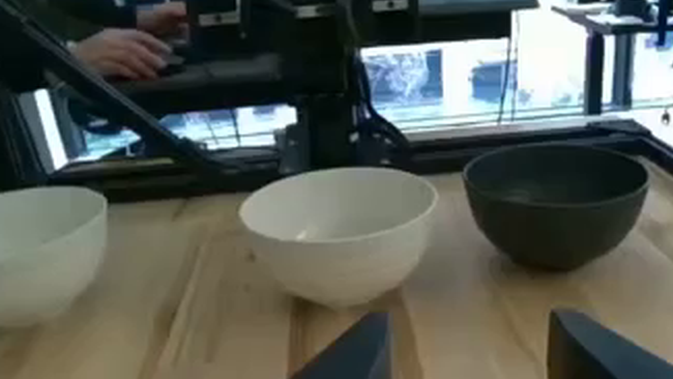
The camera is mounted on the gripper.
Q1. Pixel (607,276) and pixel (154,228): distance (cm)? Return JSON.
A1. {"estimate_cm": 44.3}

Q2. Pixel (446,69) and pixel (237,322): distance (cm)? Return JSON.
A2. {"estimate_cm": 300.9}

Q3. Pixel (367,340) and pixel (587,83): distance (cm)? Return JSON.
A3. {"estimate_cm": 278.3}

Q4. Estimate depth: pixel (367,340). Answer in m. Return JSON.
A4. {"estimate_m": 0.091}

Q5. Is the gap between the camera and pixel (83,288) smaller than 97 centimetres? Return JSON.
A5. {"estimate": true}

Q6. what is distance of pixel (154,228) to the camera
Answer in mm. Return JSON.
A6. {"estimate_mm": 706}

